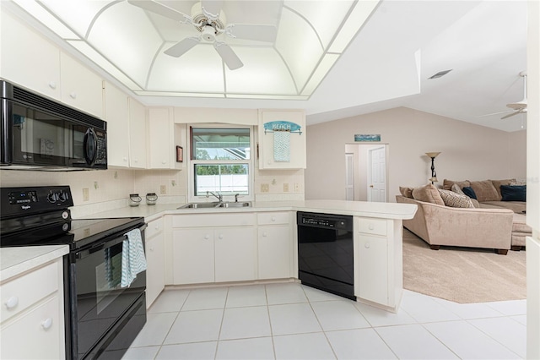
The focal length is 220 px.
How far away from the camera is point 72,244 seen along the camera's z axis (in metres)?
1.11

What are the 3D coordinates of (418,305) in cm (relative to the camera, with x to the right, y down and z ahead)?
(136, 115, 204)

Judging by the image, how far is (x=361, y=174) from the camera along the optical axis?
6.88 m

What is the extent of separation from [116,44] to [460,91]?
19.0 feet

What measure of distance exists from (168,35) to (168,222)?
6.10 ft

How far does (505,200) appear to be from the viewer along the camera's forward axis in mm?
5133

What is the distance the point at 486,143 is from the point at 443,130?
1.25 m

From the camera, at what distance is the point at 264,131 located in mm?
2842

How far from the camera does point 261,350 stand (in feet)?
5.05

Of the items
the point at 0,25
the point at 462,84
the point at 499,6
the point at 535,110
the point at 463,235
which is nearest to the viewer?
the point at 535,110

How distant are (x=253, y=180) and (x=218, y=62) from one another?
1.48 metres

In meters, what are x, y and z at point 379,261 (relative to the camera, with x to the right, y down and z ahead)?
(0.96, 0.72, 1.95)

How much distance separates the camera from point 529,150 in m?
0.44

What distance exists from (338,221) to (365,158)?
17.4 ft

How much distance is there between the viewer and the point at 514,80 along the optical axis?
13.1 feet

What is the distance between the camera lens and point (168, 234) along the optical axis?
92.2 inches

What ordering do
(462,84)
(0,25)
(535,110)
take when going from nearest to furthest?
(535,110) → (0,25) → (462,84)

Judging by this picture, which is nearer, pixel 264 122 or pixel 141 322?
pixel 141 322

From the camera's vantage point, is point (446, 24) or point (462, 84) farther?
point (462, 84)

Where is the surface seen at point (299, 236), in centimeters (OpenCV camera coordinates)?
(32, 61, 241)

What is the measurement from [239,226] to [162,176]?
4.34ft

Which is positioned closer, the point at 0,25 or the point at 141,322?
the point at 0,25

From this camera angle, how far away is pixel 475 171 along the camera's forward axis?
18.9 feet
